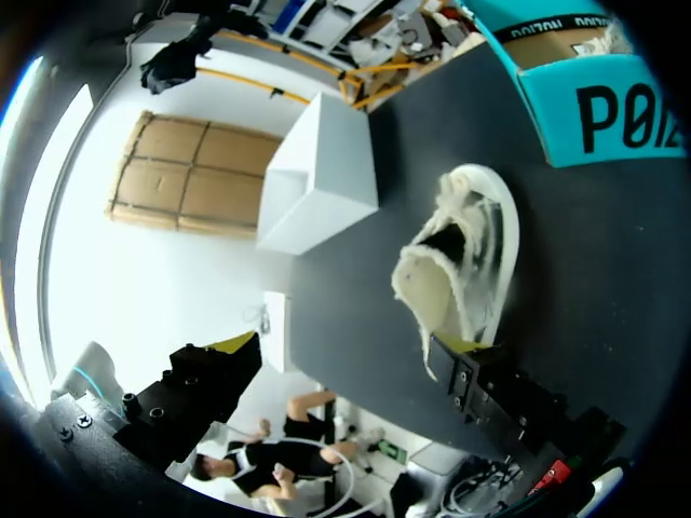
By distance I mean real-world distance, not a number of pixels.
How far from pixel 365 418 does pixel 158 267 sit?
1762 mm

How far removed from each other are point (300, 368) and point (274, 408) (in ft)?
3.84

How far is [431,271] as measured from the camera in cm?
24.7

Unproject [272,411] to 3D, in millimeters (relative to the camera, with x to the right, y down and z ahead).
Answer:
(-542, 1174, 1361)

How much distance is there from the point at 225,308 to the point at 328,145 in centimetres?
131.5

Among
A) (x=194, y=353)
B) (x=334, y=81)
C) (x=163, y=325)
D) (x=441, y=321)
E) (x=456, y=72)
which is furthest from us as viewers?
(x=334, y=81)

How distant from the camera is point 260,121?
1.58m

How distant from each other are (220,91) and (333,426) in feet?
10.03

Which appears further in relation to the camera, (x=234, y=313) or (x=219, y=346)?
(x=234, y=313)

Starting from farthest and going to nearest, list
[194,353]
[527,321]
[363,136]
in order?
1. [363,136]
2. [527,321]
3. [194,353]

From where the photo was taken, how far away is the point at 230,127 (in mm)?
1305

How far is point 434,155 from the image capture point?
332mm

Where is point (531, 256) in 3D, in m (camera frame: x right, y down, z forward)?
(0.211, 0.001, 0.195)

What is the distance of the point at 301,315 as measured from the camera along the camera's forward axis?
25.61 inches

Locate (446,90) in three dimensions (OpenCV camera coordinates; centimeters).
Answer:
(18.7, -30.4, 31.0)

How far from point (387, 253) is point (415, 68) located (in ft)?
6.20

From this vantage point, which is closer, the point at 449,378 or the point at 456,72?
the point at 449,378

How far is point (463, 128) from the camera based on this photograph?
0.930ft

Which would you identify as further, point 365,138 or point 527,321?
point 365,138

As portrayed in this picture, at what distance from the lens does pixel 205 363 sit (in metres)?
0.07

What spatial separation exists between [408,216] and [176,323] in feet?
4.88

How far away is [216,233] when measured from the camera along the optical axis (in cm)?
124.8

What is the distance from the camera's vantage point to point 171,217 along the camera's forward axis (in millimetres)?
1071
